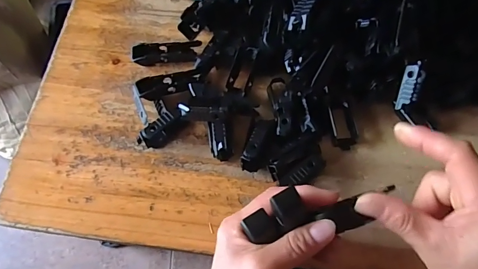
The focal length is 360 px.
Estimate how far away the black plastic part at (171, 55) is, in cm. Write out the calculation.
Edge pixels: (131, 56), (197, 53)
True span: about 6.5 cm
Span in pixels = sqrt((197 - 131)^2 + (56 - 53)^2) = 66 px
Distance = focal length * true span / span in pixels = 360 * 6.5 / 66 = 35.5 cm
